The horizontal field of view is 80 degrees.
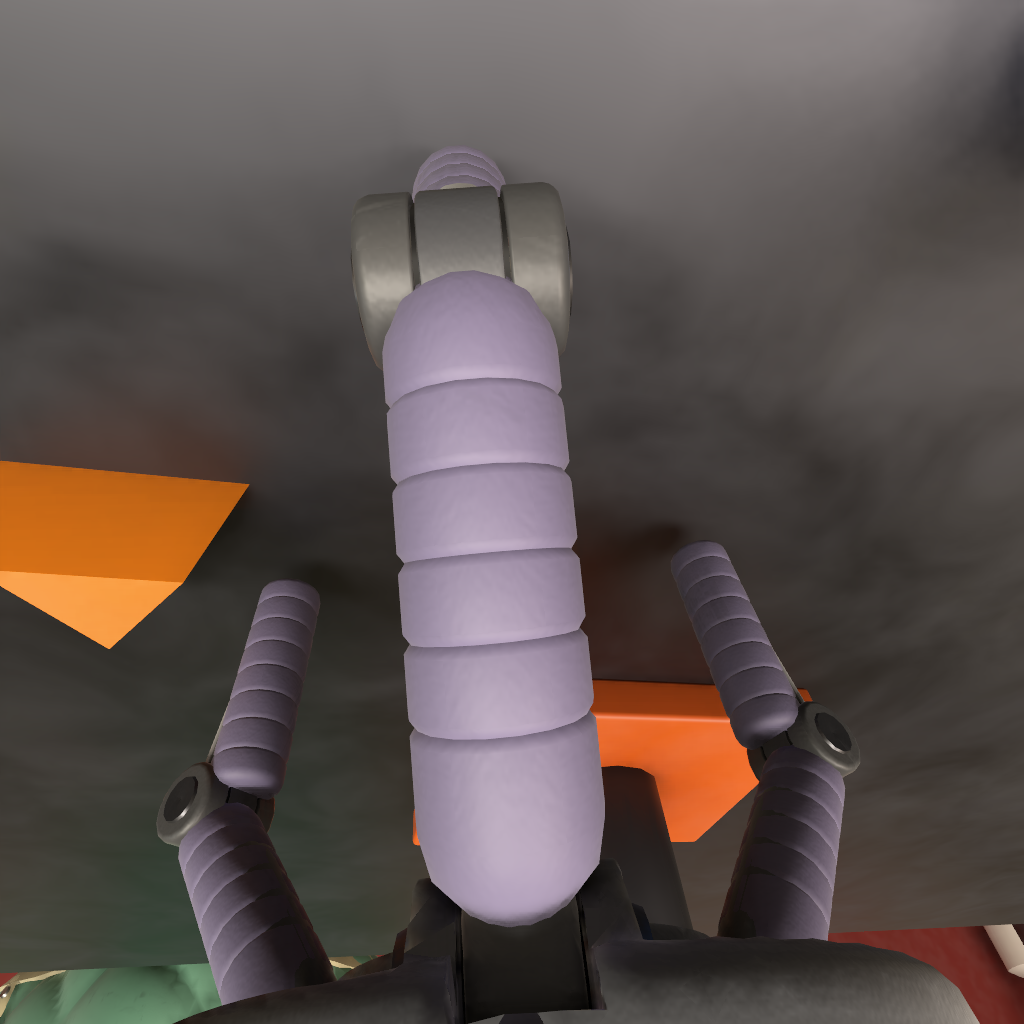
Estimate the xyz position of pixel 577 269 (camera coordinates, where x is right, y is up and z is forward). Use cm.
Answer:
(1.2, 4.4, 11.1)

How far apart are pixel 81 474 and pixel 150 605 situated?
0.033m

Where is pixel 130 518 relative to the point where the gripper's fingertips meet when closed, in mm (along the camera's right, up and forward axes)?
(-73, -7, -7)

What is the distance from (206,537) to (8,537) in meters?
0.035

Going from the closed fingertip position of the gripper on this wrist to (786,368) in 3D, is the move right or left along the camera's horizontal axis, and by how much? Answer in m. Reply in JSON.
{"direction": "right", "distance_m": 0.063}

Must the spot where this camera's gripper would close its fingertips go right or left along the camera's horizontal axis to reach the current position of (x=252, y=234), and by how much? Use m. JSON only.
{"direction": "left", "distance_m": 0.038}

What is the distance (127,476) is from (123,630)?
3.3cm

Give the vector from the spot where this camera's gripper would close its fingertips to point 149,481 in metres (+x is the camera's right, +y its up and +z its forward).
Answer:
(-0.073, 0.000, 0.000)

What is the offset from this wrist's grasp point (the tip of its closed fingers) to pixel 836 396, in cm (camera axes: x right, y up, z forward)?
(7.7, 1.9, 0.2)

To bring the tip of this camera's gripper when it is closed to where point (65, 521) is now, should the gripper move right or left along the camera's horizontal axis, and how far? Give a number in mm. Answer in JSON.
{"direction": "left", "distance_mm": 84}

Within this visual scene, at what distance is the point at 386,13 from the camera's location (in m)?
0.084

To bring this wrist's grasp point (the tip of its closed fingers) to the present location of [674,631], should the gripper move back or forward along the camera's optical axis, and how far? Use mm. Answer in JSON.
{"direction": "forward", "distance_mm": 59}

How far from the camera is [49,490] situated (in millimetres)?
126

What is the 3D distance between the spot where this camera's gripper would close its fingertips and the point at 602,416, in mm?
29

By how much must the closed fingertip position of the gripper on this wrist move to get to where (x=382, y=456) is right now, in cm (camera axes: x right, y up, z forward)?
(-2.3, 0.6, 0.3)

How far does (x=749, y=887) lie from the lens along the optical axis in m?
0.089

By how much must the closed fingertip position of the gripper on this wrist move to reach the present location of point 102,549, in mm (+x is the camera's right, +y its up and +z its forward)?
(-75, -14, -12)

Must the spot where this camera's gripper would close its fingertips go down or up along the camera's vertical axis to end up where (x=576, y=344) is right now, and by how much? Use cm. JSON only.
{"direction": "up", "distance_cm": 2.7}

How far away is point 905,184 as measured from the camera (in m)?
0.105

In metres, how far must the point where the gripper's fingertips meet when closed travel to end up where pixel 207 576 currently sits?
0.080
